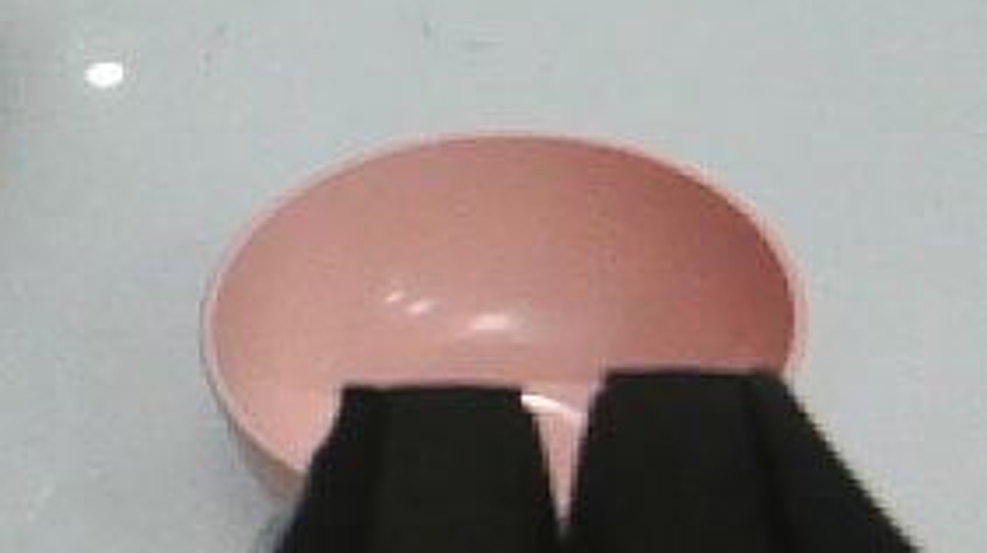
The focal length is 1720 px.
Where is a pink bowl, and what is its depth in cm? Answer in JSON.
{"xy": [537, 267], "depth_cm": 43.8}
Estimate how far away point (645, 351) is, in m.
0.432
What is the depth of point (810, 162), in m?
0.532
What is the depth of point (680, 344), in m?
0.426
